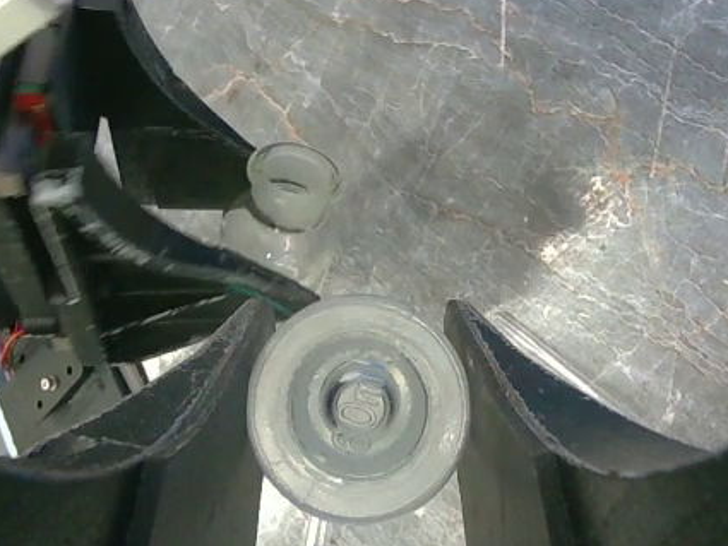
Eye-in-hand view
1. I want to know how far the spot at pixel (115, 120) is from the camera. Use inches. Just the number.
9.6
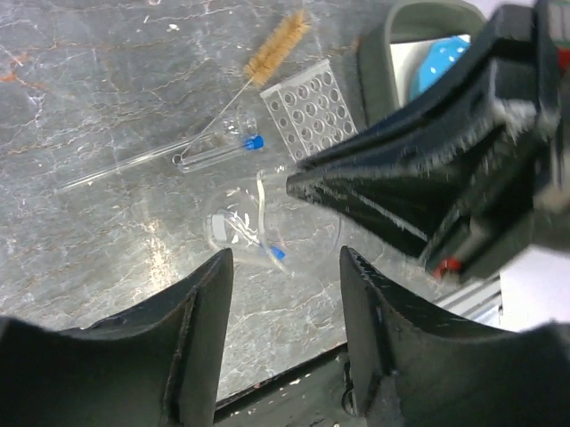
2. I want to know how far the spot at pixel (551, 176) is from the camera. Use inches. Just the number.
3.6
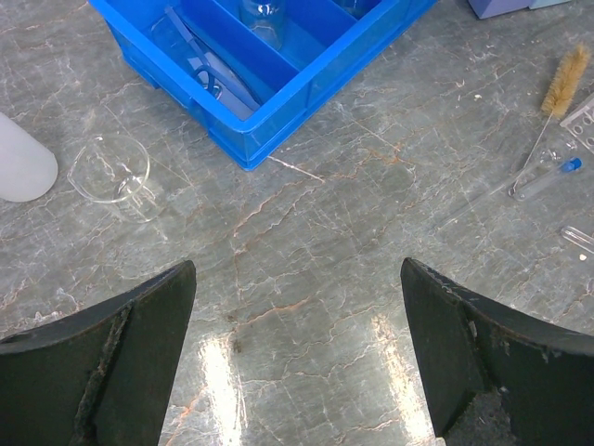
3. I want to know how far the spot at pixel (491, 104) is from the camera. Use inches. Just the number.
16.1
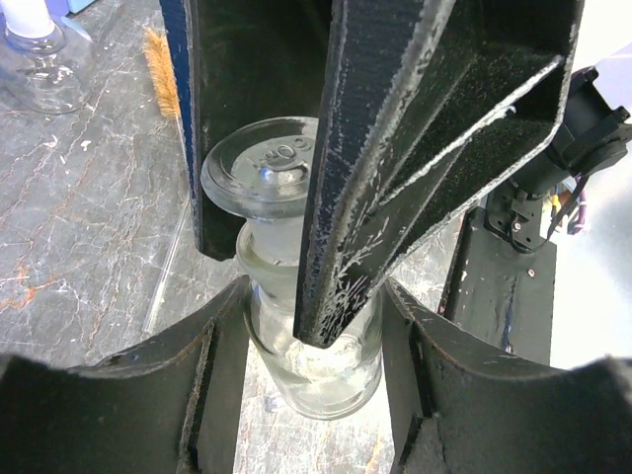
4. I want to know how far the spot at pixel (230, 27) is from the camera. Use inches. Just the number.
3.3
